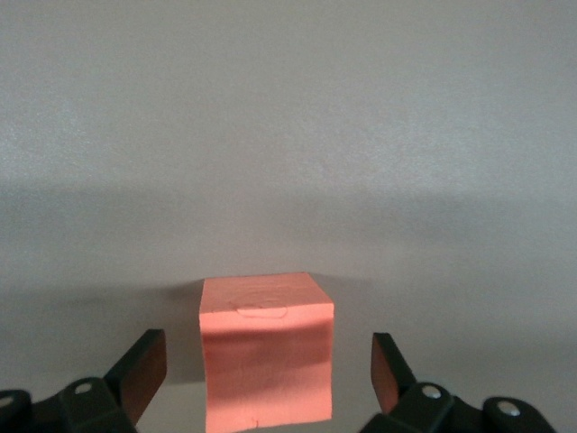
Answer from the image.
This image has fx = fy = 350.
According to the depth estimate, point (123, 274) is 0.20 meters from the camera.
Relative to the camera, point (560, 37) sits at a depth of 0.22 meters.
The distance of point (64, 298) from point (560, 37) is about 0.34 meters.
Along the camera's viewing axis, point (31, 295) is 0.19 meters out.
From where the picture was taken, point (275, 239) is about 0.21 meters away.
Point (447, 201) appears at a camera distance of 0.22 meters.
